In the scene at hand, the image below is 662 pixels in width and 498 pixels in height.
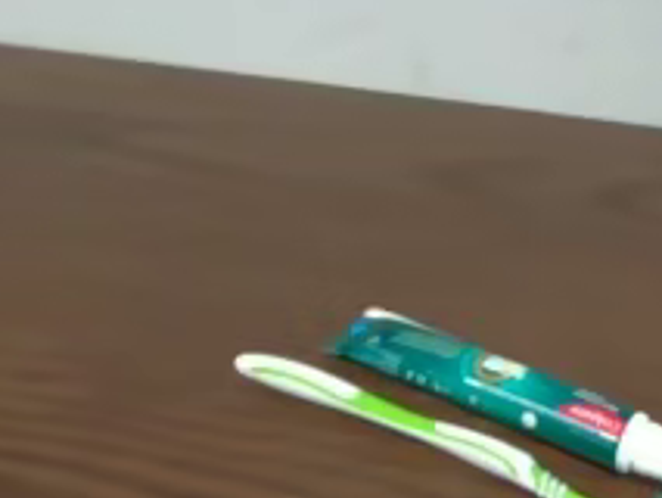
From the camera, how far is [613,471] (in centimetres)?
33.7

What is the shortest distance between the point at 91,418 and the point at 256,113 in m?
0.264

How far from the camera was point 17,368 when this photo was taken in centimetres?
38.7

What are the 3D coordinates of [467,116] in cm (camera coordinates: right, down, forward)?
(8.3, -7.8, 59.6)

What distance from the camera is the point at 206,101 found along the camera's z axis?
59.7 centimetres

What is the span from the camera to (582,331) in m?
0.415

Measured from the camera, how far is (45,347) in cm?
39.9

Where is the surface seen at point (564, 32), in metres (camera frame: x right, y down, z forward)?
(0.137, -0.126, 0.580)

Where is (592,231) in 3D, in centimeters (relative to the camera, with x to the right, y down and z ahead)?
(12.9, -0.9, 48.5)

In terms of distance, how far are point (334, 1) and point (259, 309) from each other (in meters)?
0.248

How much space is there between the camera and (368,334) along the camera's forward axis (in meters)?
0.393

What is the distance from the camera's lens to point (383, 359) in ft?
1.248

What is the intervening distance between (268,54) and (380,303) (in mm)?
251

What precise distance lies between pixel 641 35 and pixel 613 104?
4.5cm

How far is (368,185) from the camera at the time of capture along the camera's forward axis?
0.519 m

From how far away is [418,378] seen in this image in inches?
14.59

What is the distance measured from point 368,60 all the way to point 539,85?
0.341ft
